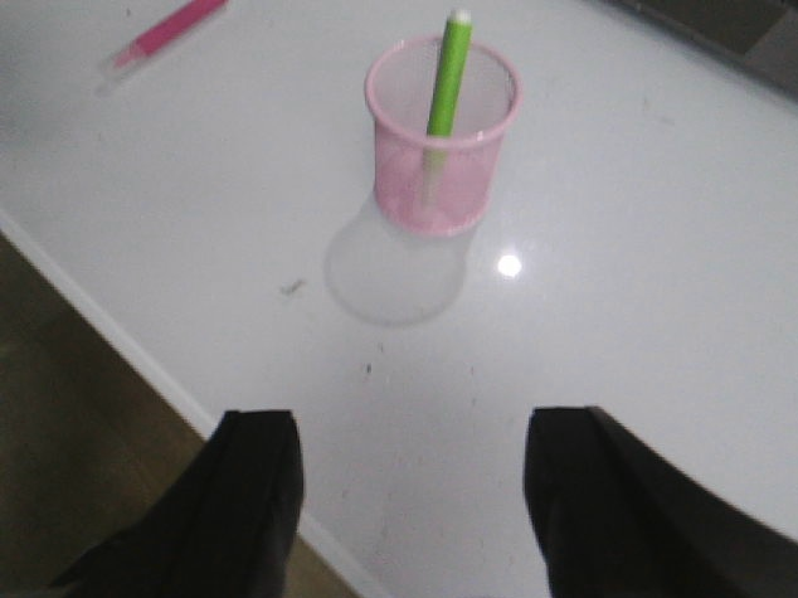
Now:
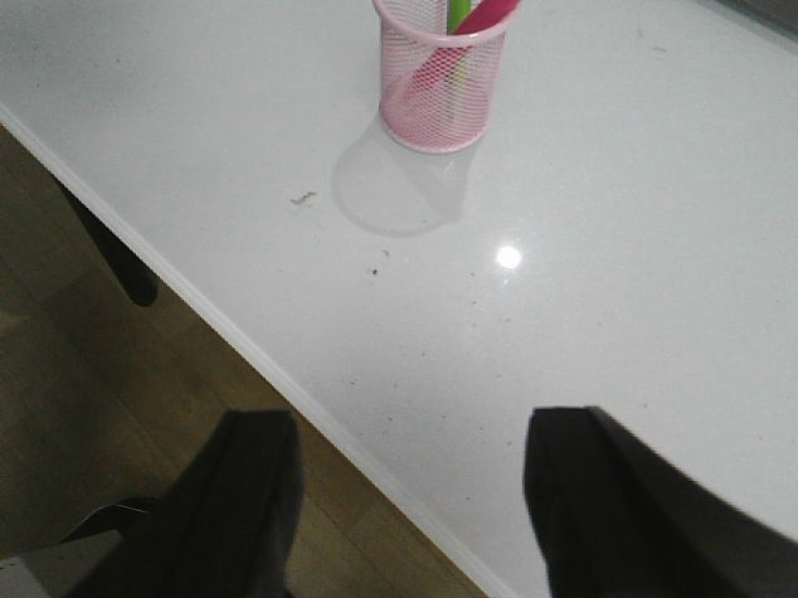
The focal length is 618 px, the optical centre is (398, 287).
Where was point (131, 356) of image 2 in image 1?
[126, 384]
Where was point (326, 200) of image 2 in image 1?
[319, 288]
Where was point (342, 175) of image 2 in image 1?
[336, 260]
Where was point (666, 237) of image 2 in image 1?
[670, 329]
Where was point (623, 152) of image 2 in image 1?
[626, 234]
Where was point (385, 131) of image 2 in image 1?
[380, 213]
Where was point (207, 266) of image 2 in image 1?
[194, 363]
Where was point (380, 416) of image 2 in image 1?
[373, 534]
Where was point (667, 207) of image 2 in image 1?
[672, 295]
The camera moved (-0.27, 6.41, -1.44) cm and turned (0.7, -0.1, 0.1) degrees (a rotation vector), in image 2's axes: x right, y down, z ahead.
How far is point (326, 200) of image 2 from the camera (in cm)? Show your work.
Same point in image 1: (319, 288)
Lens distortion: small
With the camera's turn undone = (319, 288) rotated by (-0.7, 0.1, -0.1) degrees = (320, 296)
Disparity in y = 296 − 200 = 96 px
Pixels from centre = 296 − 287 = 9 px
Depth = (focal length × move down − pixels from centre × move ahead) ÷ disparity = (618 × 6.41 − 9 × (-1.44)) ÷ 96 = (3961.38 − (-12.96)) ÷ 96 = 3974.34 ÷ 96 = 41.4 cm
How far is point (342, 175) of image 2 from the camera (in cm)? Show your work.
Same point in image 1: (336, 260)
Lens distortion: small
With the camera's turn undone = (336, 260) rotated by (-0.7, 0.1, -0.1) degrees = (337, 268)
Disparity in y = 268 − 175 = 93 px
Pixels from centre = 268 − 287 = -19 px
Depth = (focal length × move down − pixels from centre × move ahead) ÷ disparity = (618 × 6.41 − (-19) × (-1.44)) ÷ 93 = (3961.38 − 27.36) ÷ 93 = 3934.02 ÷ 93 = 42.3 cm
